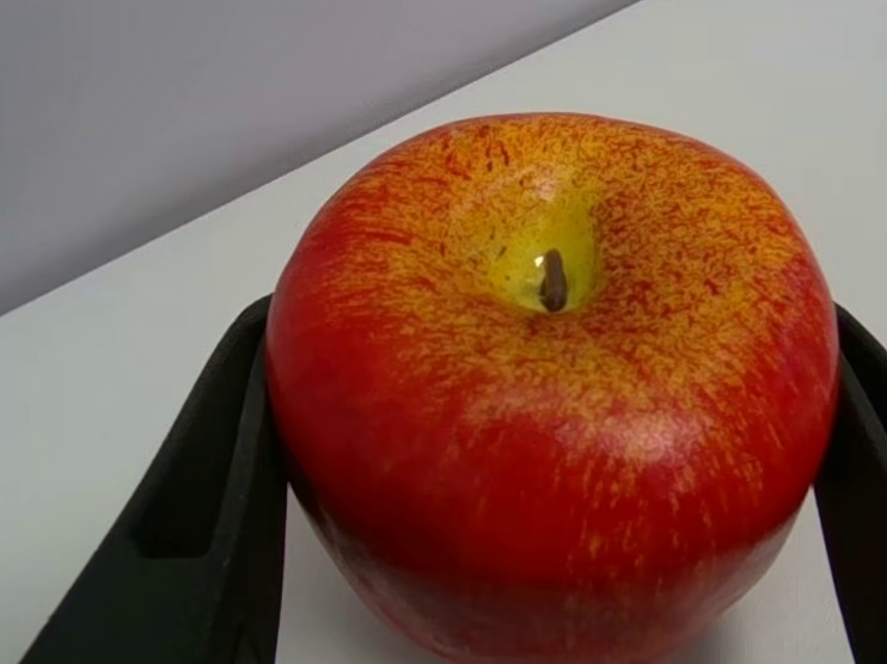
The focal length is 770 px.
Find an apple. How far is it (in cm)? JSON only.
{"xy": [555, 339], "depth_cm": 8.2}
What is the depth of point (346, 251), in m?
0.091
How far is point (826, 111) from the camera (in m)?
0.216
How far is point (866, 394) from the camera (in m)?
0.098
